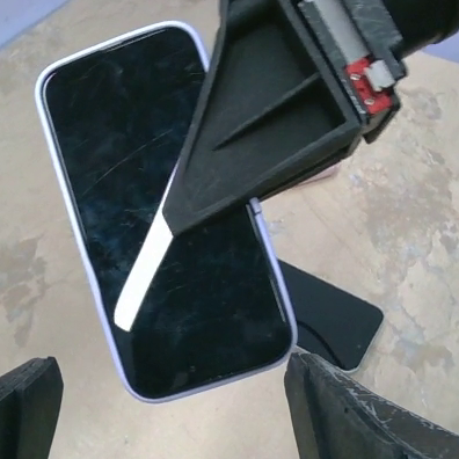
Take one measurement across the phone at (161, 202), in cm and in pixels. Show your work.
Physical size ≈ 15.0 cm
Opposite edges: (110, 40), (219, 384)
Apparent size = √((219 - 110)² + (384 - 40)²) = 361 px
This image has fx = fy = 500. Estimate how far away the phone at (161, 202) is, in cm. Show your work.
Distance from the camera = focal length · physical size / apparent size = 500 · 15.0 / 361 = 20.8 cm
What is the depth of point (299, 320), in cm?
41.9
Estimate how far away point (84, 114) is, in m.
0.207
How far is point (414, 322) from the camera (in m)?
0.423
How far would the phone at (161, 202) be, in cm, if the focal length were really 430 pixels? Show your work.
Distance from the camera = focal length · physical size / apparent size = 430 · 15.0 / 361 = 17.9 cm
